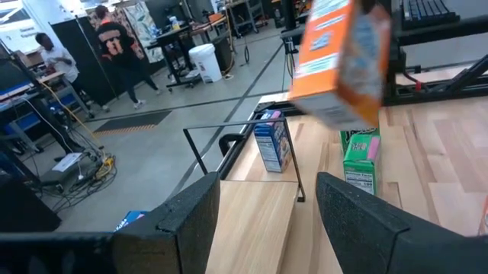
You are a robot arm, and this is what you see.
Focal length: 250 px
The side of the image the blue cereal box near x=270, y=132 must move toward to reach the green box near x=361, y=158 is the right.
the depth move for the blue cereal box near x=270, y=132 to reach the green box near x=361, y=158, relative to the camera, is closer
